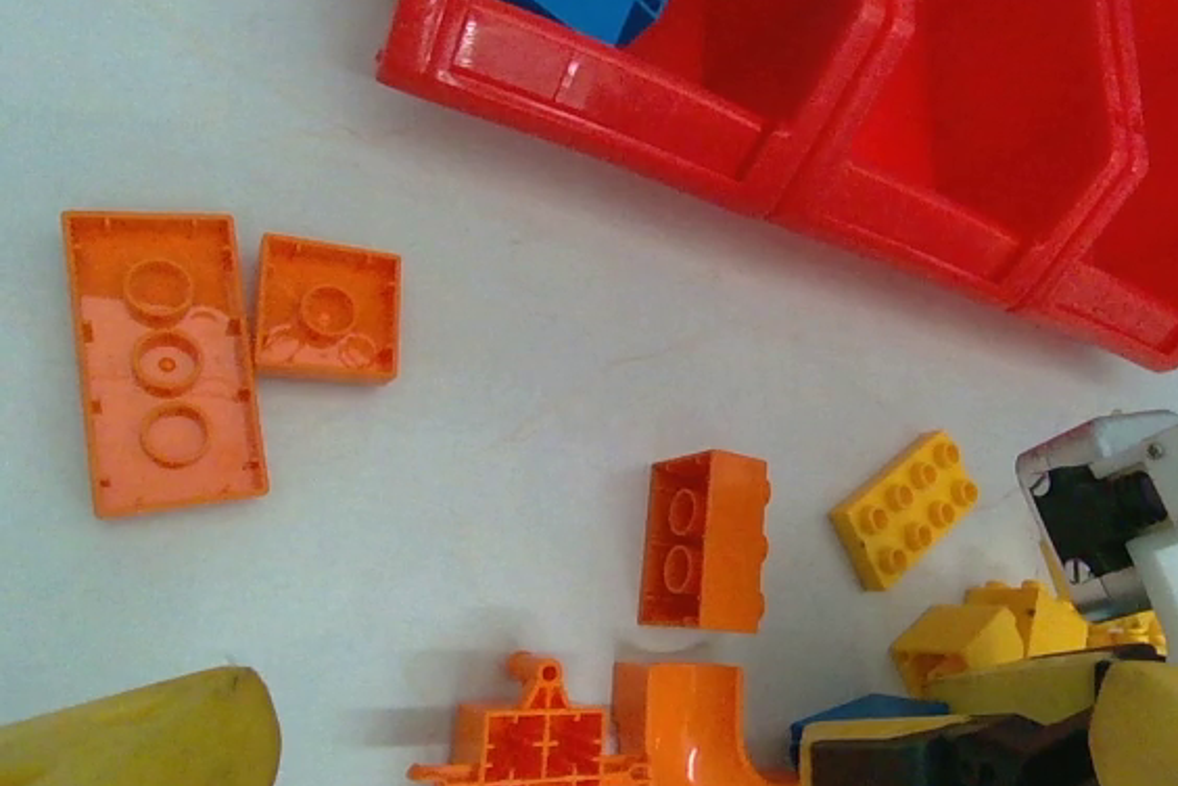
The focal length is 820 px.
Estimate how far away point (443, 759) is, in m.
0.200
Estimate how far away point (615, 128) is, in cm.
22.3
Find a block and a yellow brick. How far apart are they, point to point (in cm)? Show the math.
Block: at (888, 523), depth: about 28.0 cm
Yellow brick: at (953, 638), depth: about 27.7 cm
Difference across the image: about 4.4 cm
Depth difference = 28.0 - 27.7 = 0.3 cm
Total distance = sqrt(difference across the image^2 + depth difference^2) = sqrt(4.4^2 + 0.3^2) = 4.4 cm
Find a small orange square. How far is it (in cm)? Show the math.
Position in the image: (326, 314)
Opposite edges: (257, 303), (398, 313)
Apparent size = sqrt((398 - 257)^2 + (313 - 303)^2) = 141 px
True size: about 3.2 cm
Distance = focal length * true size / apparent size = 820 * 3.2 / 141 = 18.6 cm
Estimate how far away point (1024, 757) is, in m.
0.162
